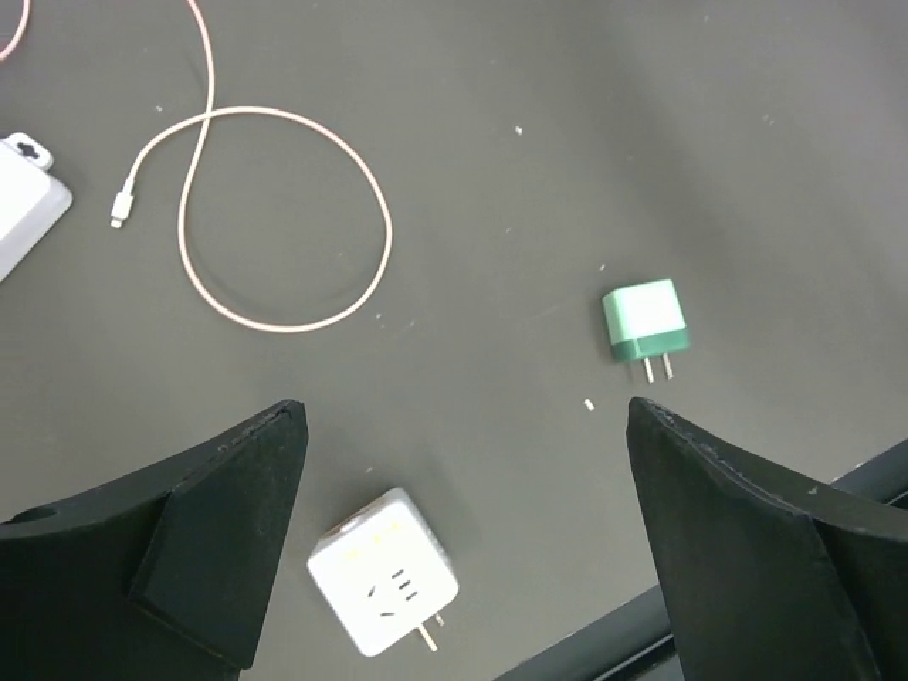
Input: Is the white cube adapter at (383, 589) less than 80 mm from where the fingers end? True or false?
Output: False.
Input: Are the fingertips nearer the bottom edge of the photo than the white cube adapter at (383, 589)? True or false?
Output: False.
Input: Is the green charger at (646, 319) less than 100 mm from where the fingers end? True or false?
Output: False.
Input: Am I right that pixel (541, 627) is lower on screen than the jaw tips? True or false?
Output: True.
